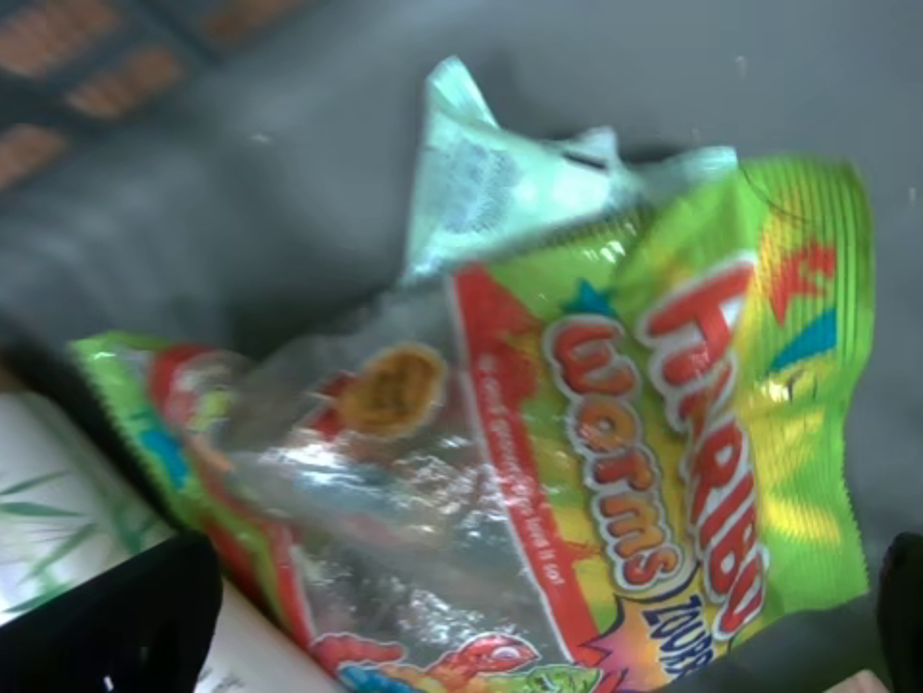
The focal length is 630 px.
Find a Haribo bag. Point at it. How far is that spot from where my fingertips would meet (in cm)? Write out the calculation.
Where the fingertips would meet: at (535, 570), depth ≈ 9.5 cm
Haribo bag: at (541, 459), depth ≈ 13.0 cm
Ahead = object depth - fingertip depth = 13.0 - 9.5 = 3.5 cm
Right of the fingertips ≈ 0.1 cm
Down from the fingertips ≈ -1.1 cm
Total distance = √(ahead² + right² + down²) = √(3.5² + 0.1² + (-1.1)²) = 3.7 cm
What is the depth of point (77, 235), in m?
0.178
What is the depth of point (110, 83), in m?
0.149
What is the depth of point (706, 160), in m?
0.151
